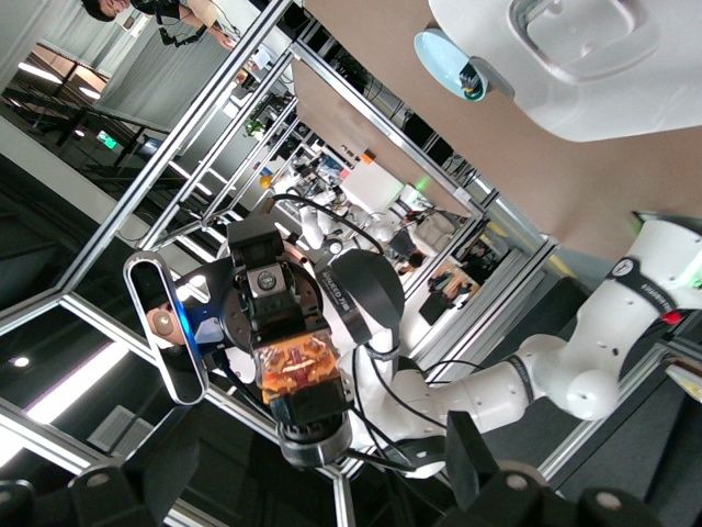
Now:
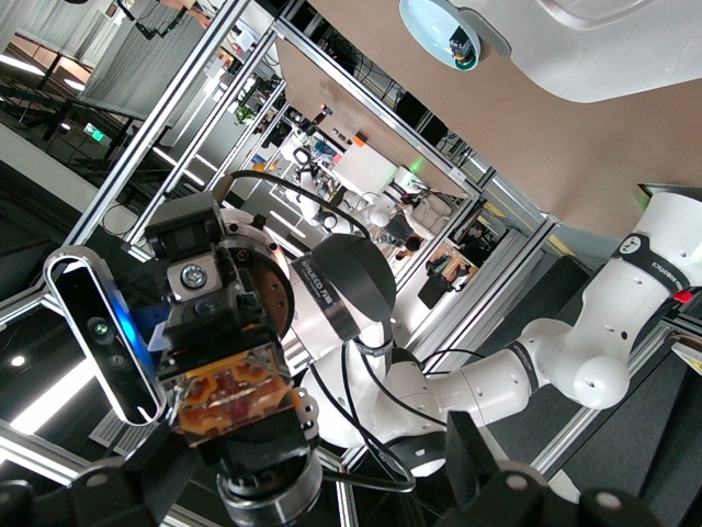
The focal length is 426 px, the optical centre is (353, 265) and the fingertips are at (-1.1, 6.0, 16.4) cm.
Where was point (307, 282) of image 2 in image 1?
[327, 291]
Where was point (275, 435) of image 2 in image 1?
[327, 396]
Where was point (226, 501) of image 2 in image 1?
[284, 443]
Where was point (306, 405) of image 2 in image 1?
[344, 379]
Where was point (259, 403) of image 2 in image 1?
[316, 371]
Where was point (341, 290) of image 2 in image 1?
[357, 299]
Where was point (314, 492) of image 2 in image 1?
[344, 447]
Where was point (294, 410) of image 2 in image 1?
[339, 378]
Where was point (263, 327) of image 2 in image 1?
[321, 318]
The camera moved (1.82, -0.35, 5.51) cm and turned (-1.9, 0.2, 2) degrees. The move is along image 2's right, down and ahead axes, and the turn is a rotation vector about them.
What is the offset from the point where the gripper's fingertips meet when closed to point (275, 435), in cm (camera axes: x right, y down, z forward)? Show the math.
Match in image 1: (327, 396)
Lens distortion: small
Corrected for the turn = (327, 396) rotated by (1.9, -0.2, -2) degrees = (330, 382)
Disparity in x = 330 - 275 = 55 px
Pixels from centre = 330 - 353 = -23 px
Depth = (focal length × move right - pixels from centre × move ahead) / disparity = (426 × 1.82 - (-23) × 5.51) / 55 = (775.32 - (-126.73)) / 55 = 902.05 / 55 = 16.4 cm
Right of the camera = (x - centre x) × depth / focal length = (275 - 353) × 16.4 / 426 = -3.0 cm
Down from the camera = (y - centre y) × depth / focal length = (435 - 265) × 16.4 / 426 = 6.5 cm
From the fingertips = (right, down, depth) - fingertips = (-3.0, 6.5, 16.4) - (-1.1, 6.0, 16.4) = (-1.9, 0.5, 0.0) cm
Between the fingers? yes
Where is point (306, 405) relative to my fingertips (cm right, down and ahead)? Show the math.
Match in image 1: (344, 379)
Lens distortion: small
Corrected for the turn = (344, 379) rotated by (1.9, -0.2, -2) degrees = (346, 364)
Disparity in y = 364 - 405 = -41 px
Pixels from centre = 364 - 265 = 99 px
Depth = (focal length × move down - pixels from centre × move ahead) / disparity = (426 × (-0.35) - 99 × 5.51) / (-41) = (-149.1 - 545.49) / (-41) = -694.59 / (-41) = 16.9 cm
Right of the camera = (x - centre x) × depth / focal length = (306 - 353) × 16.9 / 426 = -1.9 cm
Down from the camera = (y - centre y) × depth / focal length = (405 - 265) × 16.9 / 426 = 5.6 cm
From the fingertips = (right, down, depth) - fingertips = (-1.9, 5.6, 16.9) - (-1.1, 6.0, 16.4) = (-0.8, -0.4, 0.5) cm
Between the fingers? maybe
